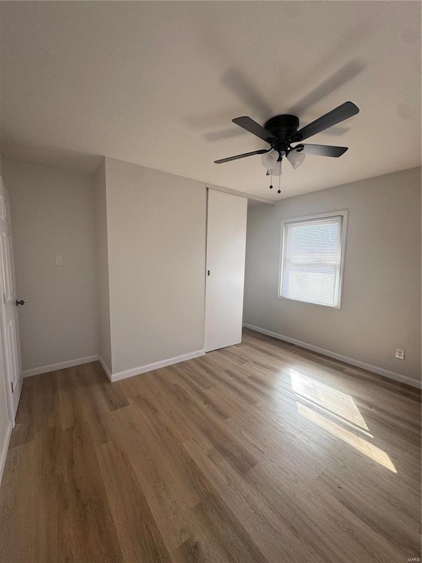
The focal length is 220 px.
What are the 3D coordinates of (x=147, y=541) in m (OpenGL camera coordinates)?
(-0.32, -1.29, -1.08)

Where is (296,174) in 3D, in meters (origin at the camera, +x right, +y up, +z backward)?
(1.05, 1.31, -2.68)

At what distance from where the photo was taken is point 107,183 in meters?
2.27

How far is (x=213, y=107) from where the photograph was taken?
1508 mm

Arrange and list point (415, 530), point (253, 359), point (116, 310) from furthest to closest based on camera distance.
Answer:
point (253, 359) > point (116, 310) > point (415, 530)

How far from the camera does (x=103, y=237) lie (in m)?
2.50

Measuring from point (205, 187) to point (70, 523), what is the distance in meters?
3.23

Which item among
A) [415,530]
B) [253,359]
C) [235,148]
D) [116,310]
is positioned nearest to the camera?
[415,530]

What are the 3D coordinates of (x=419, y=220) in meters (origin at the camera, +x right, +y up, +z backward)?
(2.32, 0.67, -2.42)

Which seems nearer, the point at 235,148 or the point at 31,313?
the point at 235,148

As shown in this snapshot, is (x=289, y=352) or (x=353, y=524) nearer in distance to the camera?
(x=353, y=524)

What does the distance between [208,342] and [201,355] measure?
0.74ft

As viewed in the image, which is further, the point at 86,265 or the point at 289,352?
the point at 289,352

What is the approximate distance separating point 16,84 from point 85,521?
2.53 m

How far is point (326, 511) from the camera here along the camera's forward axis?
1233mm

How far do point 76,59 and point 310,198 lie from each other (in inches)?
126

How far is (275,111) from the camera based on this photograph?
1.53 meters

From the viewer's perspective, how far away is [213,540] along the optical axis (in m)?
1.10

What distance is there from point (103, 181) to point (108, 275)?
1.01 m

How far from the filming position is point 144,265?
2.58 meters

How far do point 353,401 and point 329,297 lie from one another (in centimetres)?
146

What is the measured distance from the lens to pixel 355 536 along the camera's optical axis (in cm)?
112

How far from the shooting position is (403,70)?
1.19 metres
